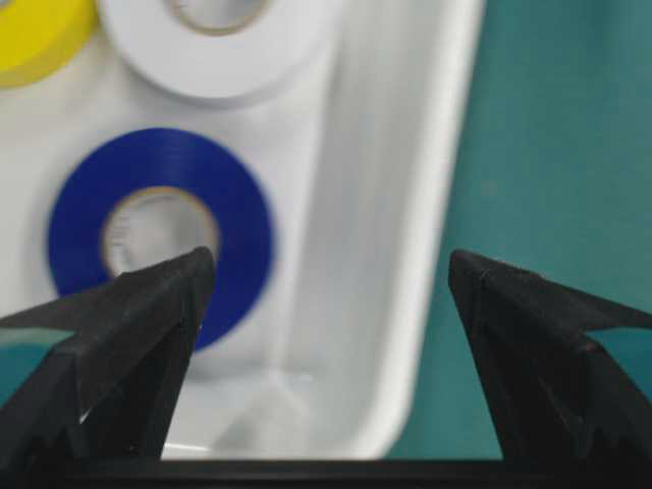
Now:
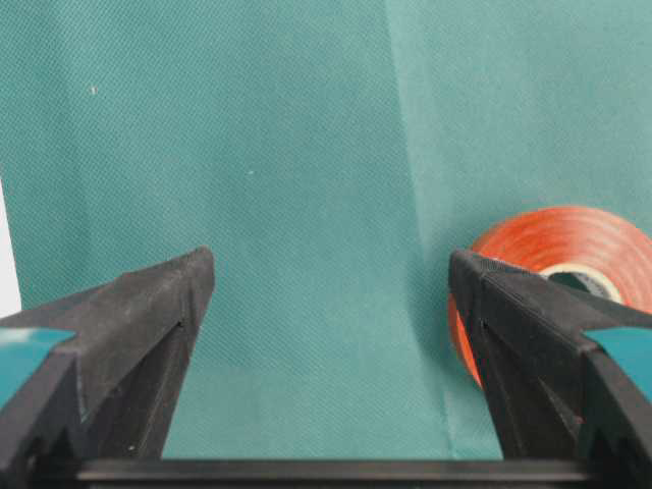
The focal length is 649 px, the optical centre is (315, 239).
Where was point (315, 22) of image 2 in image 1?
out of view
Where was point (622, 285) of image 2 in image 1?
out of view
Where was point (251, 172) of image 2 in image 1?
hidden
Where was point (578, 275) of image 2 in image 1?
out of view
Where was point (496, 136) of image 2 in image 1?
out of view
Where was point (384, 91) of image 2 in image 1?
out of view
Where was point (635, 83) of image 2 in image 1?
out of view
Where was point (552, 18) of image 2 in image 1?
out of view
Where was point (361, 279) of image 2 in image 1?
out of view
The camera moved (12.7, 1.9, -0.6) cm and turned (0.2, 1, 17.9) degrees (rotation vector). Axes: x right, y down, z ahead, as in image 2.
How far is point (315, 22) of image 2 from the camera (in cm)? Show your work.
Same point in image 1: out of view, so can't triangulate
Estimated depth ≈ 23.6 cm
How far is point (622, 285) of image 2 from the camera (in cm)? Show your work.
Same point in image 1: out of view, so can't triangulate
Estimated depth ≈ 21.5 cm
